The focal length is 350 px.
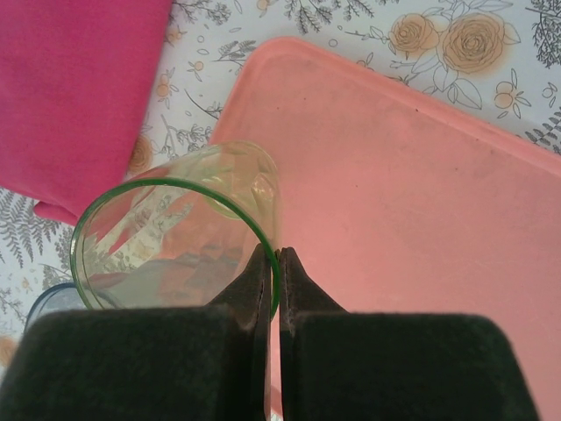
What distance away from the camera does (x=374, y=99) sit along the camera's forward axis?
0.25 metres

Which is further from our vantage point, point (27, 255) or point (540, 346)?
point (27, 255)

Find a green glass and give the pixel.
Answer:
[175,230]

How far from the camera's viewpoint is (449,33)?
0.772 feet

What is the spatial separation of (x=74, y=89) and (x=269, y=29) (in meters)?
0.18

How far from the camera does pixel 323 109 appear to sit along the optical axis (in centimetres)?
26.4

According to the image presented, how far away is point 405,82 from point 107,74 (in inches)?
9.87

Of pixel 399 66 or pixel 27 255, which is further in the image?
pixel 27 255

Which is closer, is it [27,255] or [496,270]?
[496,270]

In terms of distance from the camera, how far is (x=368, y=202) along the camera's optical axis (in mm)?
258

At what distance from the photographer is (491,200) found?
0.23 m

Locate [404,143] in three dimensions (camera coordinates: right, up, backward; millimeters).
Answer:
(88, 47, -247)

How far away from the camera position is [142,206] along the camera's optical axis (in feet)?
0.52

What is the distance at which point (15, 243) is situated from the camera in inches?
15.53

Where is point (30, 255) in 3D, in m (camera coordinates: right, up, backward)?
(-0.286, -0.053, -0.388)

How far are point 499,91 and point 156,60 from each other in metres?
0.27

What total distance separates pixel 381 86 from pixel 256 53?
10.1 cm

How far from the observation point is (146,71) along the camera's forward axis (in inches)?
11.92
